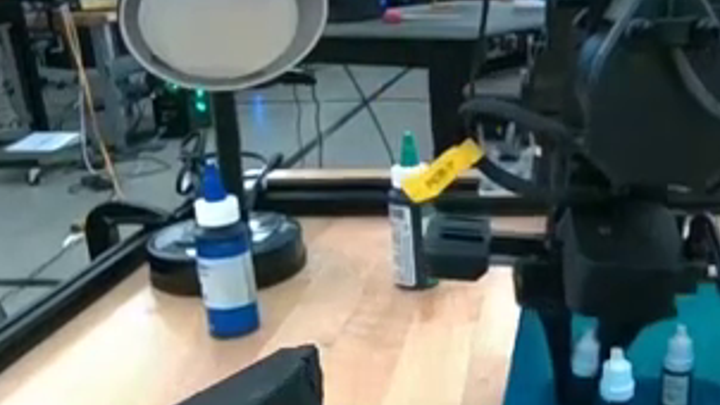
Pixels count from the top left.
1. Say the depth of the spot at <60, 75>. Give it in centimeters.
About 403.4 cm.
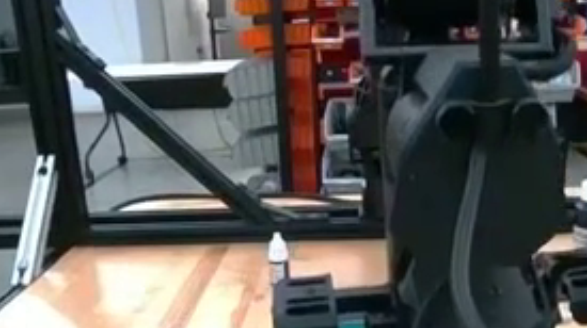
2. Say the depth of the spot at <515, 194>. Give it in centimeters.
About 24.0 cm.
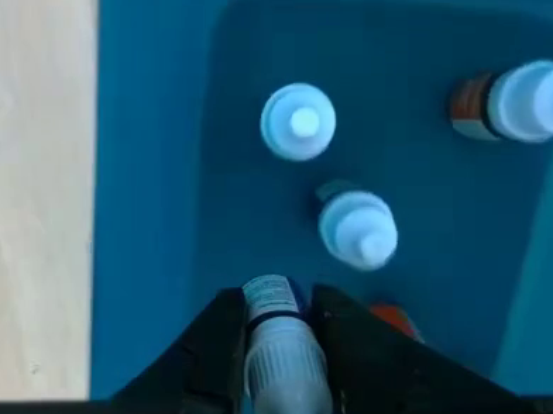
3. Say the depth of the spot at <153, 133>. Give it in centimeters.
About 14.1 cm.
